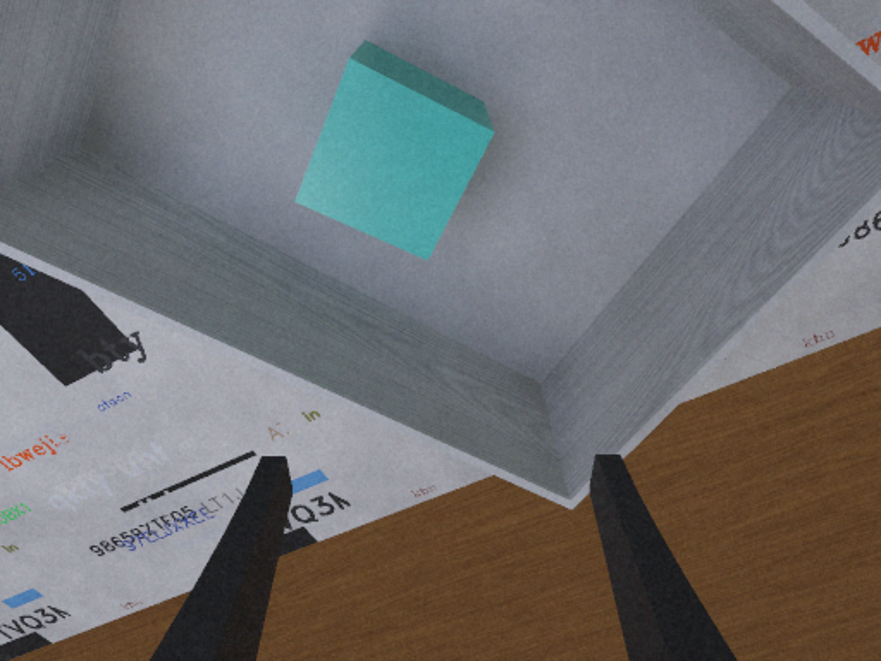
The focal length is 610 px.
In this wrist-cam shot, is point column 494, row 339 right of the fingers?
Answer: Yes
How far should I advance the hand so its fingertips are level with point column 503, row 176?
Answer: Around 17.0cm
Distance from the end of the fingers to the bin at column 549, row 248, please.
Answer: Around 17.9cm
